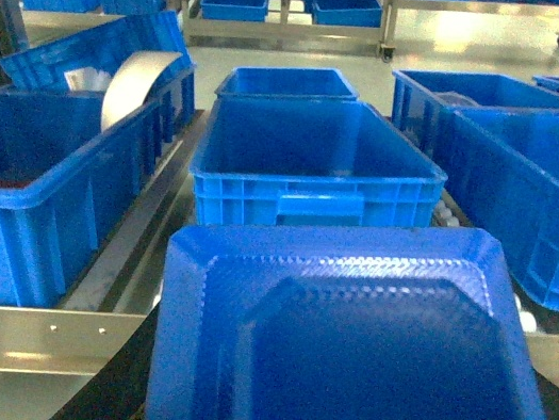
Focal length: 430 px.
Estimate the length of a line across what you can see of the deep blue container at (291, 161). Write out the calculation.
Real size ≈ 30.9 cm
Opposite edges: (193, 161), (432, 163)
Size in the image = √((432 - 193)² + (163 - 161)²) = 239 px
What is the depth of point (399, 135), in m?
0.667
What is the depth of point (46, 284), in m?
0.493
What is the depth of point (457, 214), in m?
0.797
